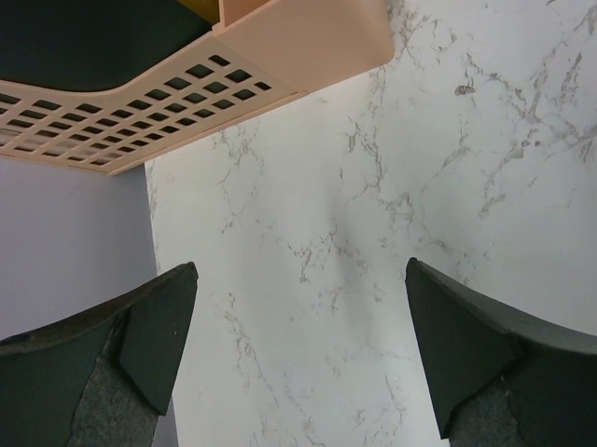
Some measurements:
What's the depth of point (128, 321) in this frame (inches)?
approximately 3.6 inches

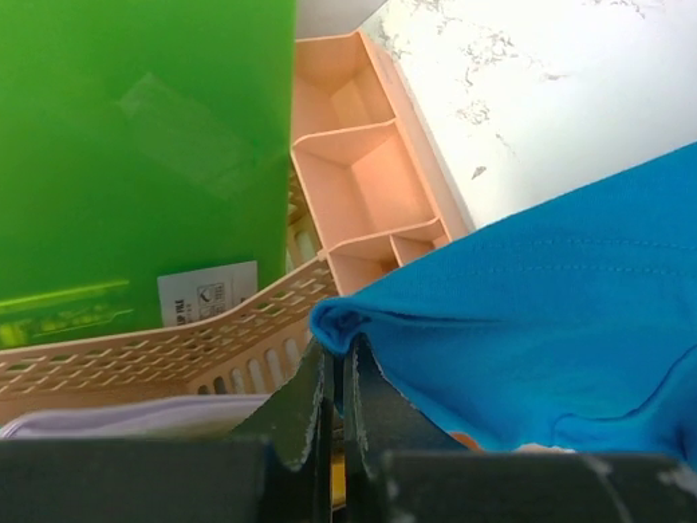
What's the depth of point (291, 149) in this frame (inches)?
approximately 13.8 inches

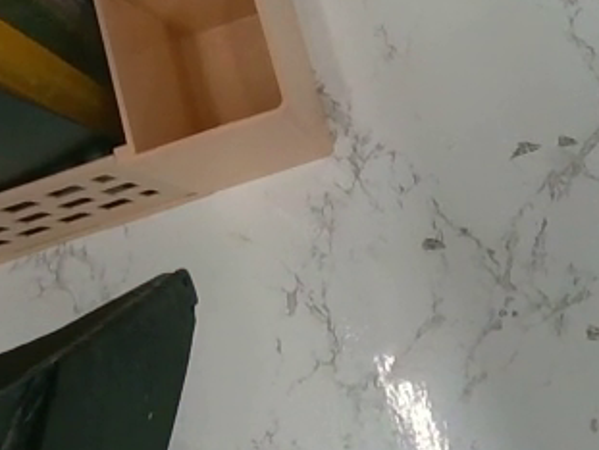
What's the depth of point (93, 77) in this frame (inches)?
approximately 12.3 inches

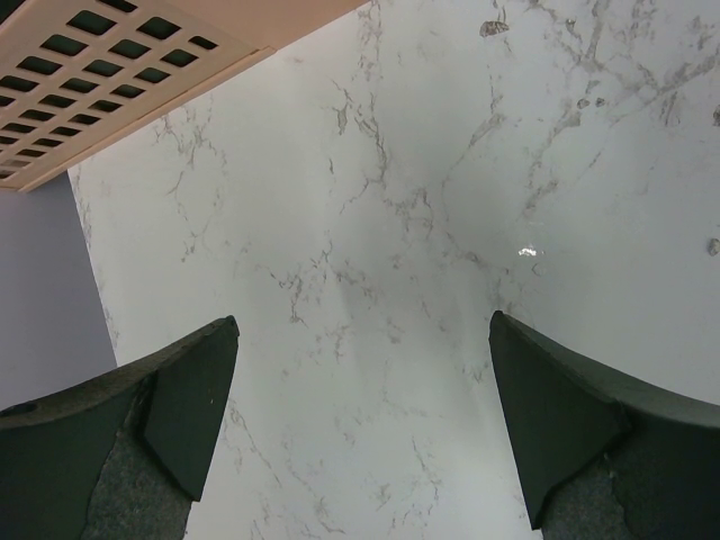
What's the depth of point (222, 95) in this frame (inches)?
approximately 9.2 inches

